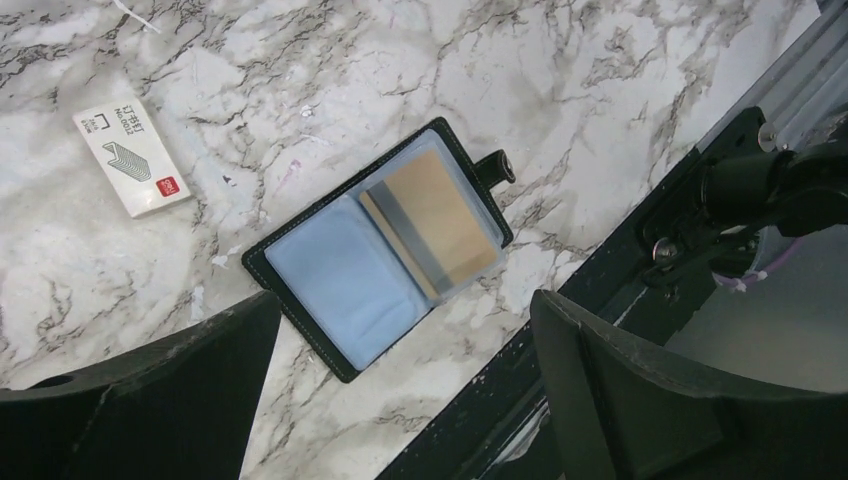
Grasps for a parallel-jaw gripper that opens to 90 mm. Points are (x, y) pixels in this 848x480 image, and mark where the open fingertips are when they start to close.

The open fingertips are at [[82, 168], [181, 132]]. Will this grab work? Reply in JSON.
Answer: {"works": true}

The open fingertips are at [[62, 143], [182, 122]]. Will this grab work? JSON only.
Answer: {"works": true}

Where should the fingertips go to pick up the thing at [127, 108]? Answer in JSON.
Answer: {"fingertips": [[85, 179], [189, 141]]}

